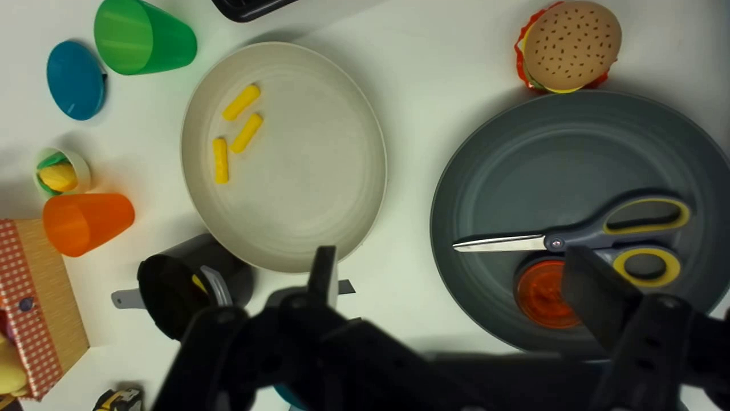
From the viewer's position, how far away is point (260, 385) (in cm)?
11.5

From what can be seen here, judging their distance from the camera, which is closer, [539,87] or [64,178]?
[539,87]

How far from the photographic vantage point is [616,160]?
37.0 cm

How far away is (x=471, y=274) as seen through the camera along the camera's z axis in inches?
16.70

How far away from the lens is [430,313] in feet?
1.545

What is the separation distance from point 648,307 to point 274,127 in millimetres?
419

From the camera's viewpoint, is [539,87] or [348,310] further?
[348,310]

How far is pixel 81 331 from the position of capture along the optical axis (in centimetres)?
66.0

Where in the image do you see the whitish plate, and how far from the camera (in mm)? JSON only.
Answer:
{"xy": [307, 172], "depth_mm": 472}

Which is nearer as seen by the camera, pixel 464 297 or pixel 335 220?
pixel 464 297

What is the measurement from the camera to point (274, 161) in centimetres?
48.2

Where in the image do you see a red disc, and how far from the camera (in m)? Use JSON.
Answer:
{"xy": [544, 297], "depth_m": 0.401}

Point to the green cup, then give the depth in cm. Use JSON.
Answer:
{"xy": [171, 40], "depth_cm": 43.7}

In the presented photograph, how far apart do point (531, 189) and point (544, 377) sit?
335 millimetres

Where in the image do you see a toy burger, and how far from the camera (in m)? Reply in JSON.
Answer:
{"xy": [570, 49], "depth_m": 0.317}

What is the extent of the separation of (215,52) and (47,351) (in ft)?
1.610

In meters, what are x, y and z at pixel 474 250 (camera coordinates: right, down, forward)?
(0.107, 0.044, 0.417)

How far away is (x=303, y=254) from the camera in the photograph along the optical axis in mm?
489

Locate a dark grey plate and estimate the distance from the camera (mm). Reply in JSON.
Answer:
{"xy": [512, 160], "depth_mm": 395}

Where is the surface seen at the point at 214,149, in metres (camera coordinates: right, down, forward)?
(-0.178, -0.068, 0.490)

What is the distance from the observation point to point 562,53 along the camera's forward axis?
0.319 metres

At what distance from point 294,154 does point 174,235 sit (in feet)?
0.721
